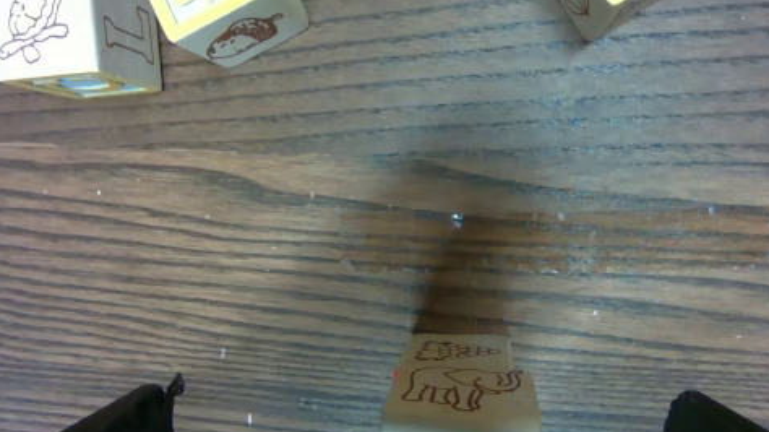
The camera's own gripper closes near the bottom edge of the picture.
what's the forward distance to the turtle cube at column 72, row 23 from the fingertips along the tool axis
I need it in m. 0.072 meters more.
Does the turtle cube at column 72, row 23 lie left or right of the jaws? Left, I think.
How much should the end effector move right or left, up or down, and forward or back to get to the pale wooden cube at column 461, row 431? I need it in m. 0.005 meters to the right, 0.002 meters down and 0.001 meters back, gripper frame.
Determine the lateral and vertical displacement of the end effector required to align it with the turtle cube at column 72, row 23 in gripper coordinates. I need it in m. The sideways and vertical offset from the gripper's axis to the turtle cube at column 72, row 23 is 0.094 meters to the left and 0.063 meters up.
